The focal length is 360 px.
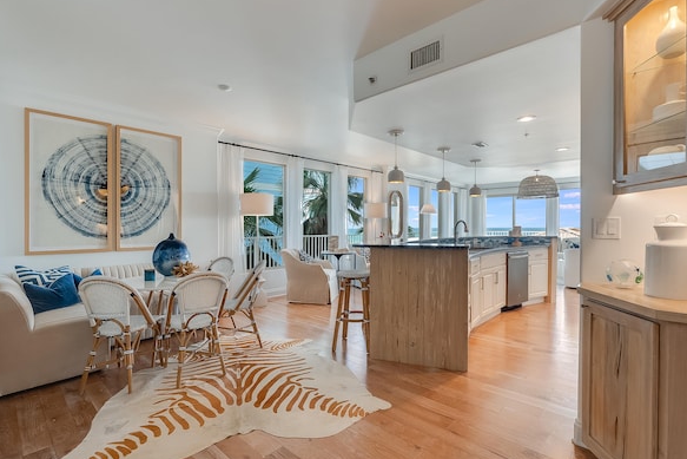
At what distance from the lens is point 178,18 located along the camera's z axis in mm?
2332

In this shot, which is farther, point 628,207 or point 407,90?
point 407,90

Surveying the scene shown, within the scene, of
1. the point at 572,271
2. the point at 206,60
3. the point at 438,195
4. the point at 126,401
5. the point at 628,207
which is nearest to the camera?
the point at 628,207

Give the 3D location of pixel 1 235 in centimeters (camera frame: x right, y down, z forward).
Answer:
(-331, 6, 343)

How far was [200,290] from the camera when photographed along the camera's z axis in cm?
274

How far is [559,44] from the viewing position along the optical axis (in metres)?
2.12

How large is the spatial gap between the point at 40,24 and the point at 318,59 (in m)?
1.93

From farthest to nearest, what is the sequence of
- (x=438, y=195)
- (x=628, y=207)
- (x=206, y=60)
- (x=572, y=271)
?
(x=438, y=195), (x=572, y=271), (x=206, y=60), (x=628, y=207)

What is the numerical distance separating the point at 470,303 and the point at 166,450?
2.93 metres

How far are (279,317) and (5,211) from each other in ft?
10.0

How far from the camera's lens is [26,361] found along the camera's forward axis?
2590mm

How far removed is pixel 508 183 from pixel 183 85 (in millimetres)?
9266

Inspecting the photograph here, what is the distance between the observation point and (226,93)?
3676 millimetres

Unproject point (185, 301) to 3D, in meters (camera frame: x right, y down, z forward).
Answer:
(-1.19, 0.54, 2.69)

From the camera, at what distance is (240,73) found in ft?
10.4

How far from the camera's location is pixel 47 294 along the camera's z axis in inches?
121

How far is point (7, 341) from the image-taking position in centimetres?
252

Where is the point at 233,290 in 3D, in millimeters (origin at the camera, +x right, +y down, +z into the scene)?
(-1530, 852, 4997)

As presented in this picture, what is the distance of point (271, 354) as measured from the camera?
10.9 feet

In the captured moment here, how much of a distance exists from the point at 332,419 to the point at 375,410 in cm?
29

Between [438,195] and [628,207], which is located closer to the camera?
[628,207]

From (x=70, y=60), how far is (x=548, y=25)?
3563 mm

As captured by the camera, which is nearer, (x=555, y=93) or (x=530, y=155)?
(x=555, y=93)
